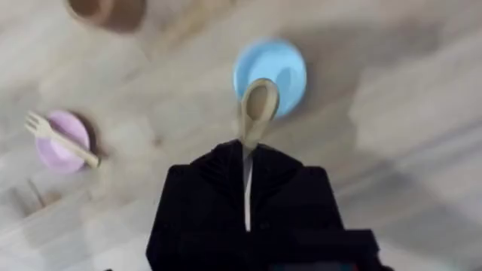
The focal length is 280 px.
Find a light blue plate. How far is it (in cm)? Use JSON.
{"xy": [272, 60], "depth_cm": 30.1}
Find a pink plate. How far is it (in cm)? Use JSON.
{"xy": [61, 160], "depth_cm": 36.5}
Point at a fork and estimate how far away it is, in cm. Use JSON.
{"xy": [38, 125], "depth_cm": 35.2}
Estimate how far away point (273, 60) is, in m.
0.301
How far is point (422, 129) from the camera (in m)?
0.291
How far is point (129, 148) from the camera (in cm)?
35.3
